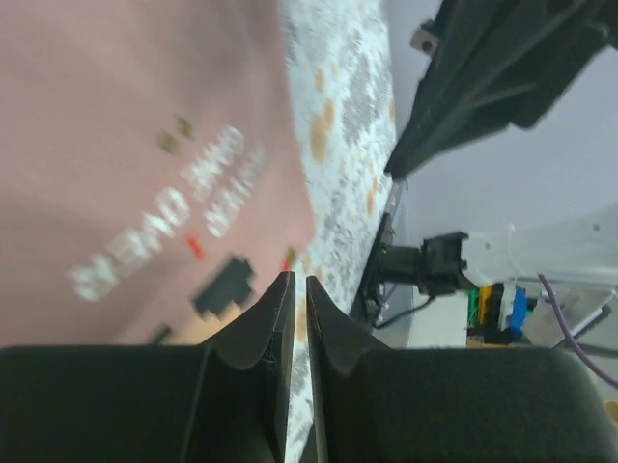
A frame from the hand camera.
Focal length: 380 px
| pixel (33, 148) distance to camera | 11.2cm |
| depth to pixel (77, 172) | 12.4cm |
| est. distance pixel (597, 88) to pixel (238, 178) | 69.1cm |
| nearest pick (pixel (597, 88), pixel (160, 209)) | pixel (160, 209) |
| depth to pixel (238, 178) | 20.1cm |
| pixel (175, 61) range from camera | 15.9cm |
